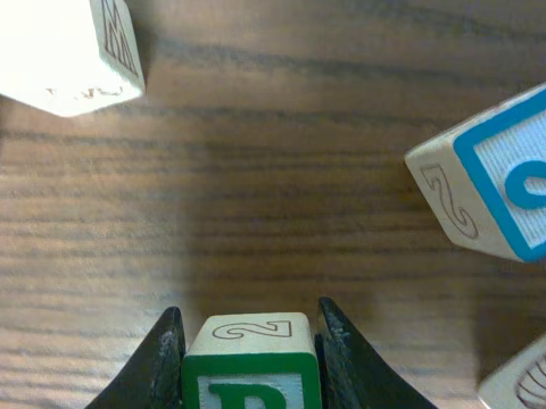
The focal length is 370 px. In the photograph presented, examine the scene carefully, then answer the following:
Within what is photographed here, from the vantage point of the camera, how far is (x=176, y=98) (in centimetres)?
11.1

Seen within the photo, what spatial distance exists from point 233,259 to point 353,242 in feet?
0.12

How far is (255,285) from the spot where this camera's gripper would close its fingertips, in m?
0.02

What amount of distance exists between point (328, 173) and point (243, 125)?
2.9cm

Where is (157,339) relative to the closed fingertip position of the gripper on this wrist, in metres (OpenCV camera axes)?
(-0.015, -0.006, -0.019)

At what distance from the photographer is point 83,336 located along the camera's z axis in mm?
111

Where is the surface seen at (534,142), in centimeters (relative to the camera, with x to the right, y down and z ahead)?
(5.2, -1.2, 7.8)

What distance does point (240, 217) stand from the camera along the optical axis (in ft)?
0.36

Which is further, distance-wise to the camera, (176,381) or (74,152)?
(74,152)

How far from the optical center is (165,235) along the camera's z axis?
0.11 meters

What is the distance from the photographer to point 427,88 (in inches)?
4.29

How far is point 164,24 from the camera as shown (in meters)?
0.11

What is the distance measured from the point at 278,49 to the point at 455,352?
101mm

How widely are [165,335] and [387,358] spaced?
6.6 centimetres

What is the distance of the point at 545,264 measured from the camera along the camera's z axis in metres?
0.11

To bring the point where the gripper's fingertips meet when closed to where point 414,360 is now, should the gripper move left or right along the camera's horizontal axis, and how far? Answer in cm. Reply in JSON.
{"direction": "right", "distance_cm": 4.9}

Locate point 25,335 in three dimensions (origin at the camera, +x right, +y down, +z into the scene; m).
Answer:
(-0.079, 0.042, 0.111)

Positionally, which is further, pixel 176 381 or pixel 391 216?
pixel 391 216

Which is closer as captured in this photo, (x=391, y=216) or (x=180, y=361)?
(x=180, y=361)

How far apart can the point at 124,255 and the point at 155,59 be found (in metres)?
0.06

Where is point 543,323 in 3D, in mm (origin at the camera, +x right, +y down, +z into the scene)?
(74, 33, 108)

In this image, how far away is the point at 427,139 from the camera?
10.9cm

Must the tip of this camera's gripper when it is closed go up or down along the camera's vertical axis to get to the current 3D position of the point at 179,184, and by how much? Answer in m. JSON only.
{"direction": "up", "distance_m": 0.040}

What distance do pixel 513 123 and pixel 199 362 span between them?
8.0 centimetres

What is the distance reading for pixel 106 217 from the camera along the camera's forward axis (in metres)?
0.11
